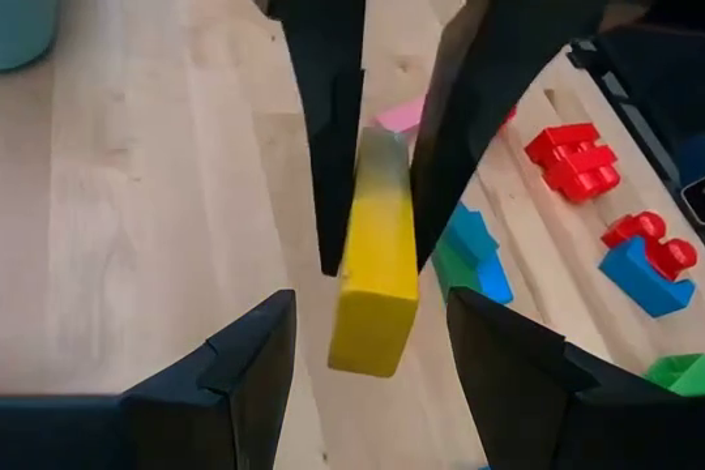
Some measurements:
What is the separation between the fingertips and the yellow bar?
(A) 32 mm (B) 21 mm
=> A
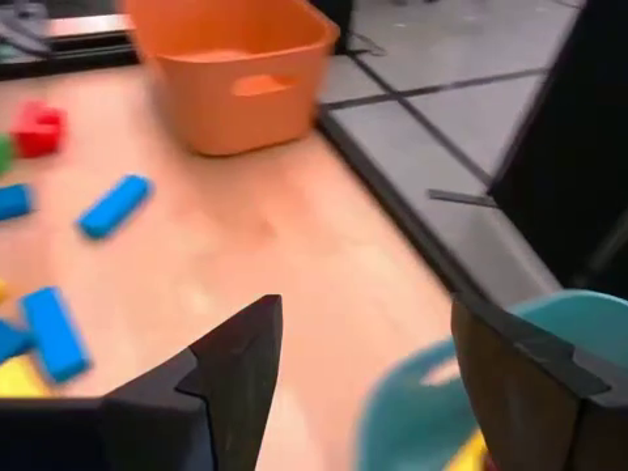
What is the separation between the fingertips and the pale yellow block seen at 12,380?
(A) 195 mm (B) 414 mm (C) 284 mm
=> C
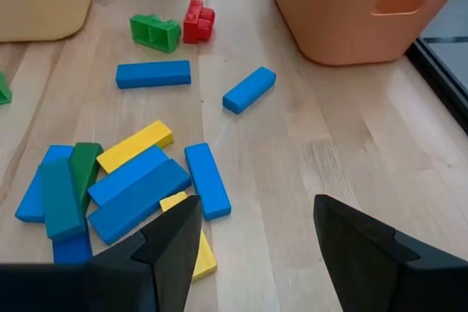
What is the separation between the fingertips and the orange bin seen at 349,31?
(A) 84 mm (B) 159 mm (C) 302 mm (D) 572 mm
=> C
